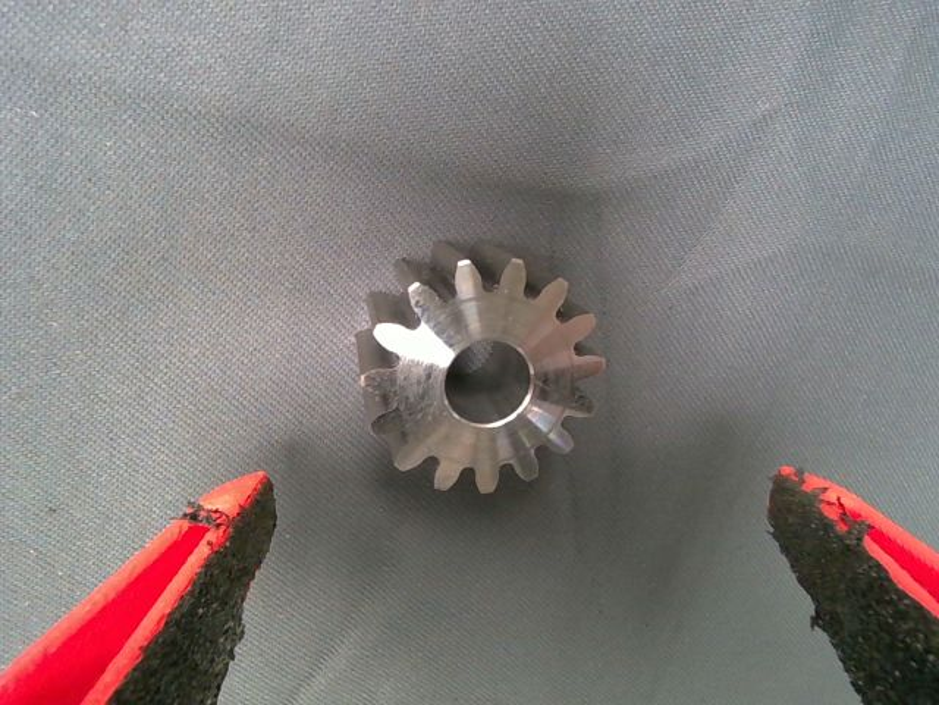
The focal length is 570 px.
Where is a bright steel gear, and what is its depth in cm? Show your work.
Pixel: (471, 370)
Opposite edges: (371, 322), (568, 417)
Span in the image = √((568 - 371)² + (417 - 322)²) = 219 px
Actual span ≈ 4.1 cm
Distance from the camera = focal length · actual span / span in the image = 570 · 4.1 / 219 = 10.7 cm
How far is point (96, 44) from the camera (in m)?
0.098
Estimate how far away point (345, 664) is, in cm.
14.4
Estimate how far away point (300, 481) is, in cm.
12.7
